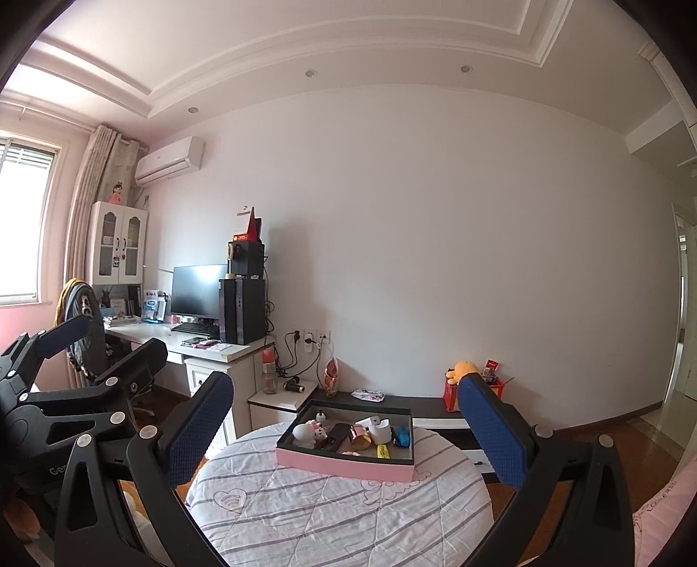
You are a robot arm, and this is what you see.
Estimate the camera's range to the pink box at <343, 464>. Reply in plain English. Answer: The pink box at <343, 464> has a depth from the camera of 0.46 metres.
Tell me the distance from the camera to the rose-gold cylinder at <359, 436>. Reply in plain English. Answer: The range from the camera to the rose-gold cylinder at <359, 436> is 0.55 metres.
depth from camera for the spot at <389, 295>
Reply in plain English. Answer: The z-distance from the camera to the spot at <389, 295> is 1.58 metres.
Distance between the white cup at <379, 429> and the yellow marker at <382, 451> please
Reply in plain English. Answer: The white cup at <379, 429> and the yellow marker at <382, 451> are 0.06 metres apart.
Who's farther from the camera here, the white piggy toy at <307, 434> or the striped quilt at <330, 510>? Reply in plain English. Answer: Depth comparison of the white piggy toy at <307, 434> and the striped quilt at <330, 510>: the farther is the white piggy toy.
When you look at this photo, can you tell me which of the two, the low dark shelf at <427, 405> or the white cup at <379, 429>, is positioned farther away from the camera that took it? Reply in plain English. Answer: Comparing the white cup at <379, 429> and the low dark shelf at <427, 405>, the more distant object is the low dark shelf.
